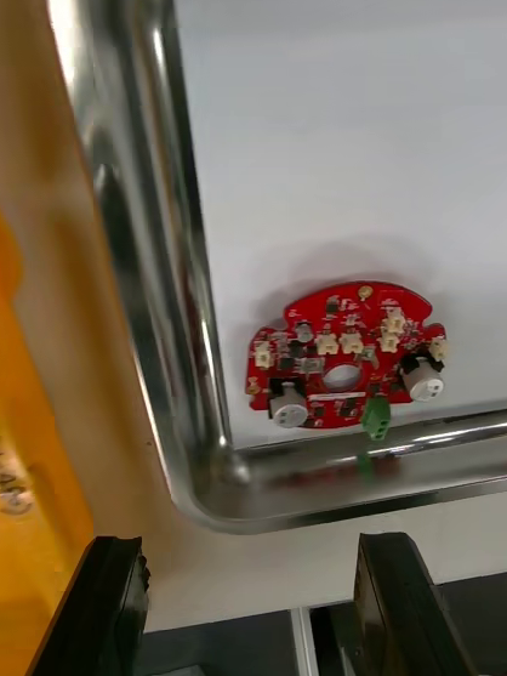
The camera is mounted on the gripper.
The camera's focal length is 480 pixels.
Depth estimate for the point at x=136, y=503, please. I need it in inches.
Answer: 10.4 in
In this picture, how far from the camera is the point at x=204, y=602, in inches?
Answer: 12.6 in
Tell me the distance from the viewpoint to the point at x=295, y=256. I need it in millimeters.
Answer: 199 mm
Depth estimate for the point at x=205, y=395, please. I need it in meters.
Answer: 0.223 m
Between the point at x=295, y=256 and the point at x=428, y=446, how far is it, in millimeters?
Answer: 132 mm
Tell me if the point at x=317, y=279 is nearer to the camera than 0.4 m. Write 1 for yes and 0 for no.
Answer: 1
